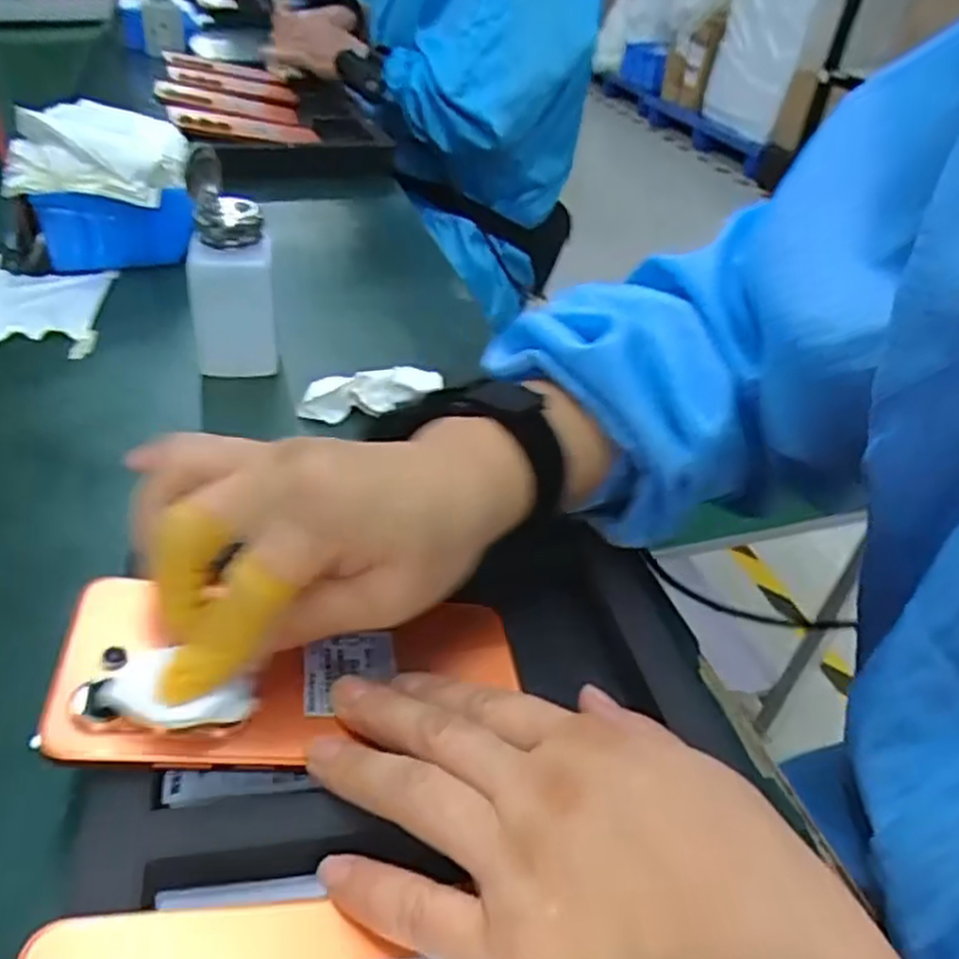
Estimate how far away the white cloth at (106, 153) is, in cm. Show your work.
Opposite edges: (8, 146), (186, 159)
True size ≈ 13.7 cm
Apparent size = √((186 − 8)² + (159 − 146)²) = 178 px
Focal length ≈ 750 px
Distance = focal length × true size ÷ apparent size = 750 × 13.7 ÷ 178 = 57.7 cm
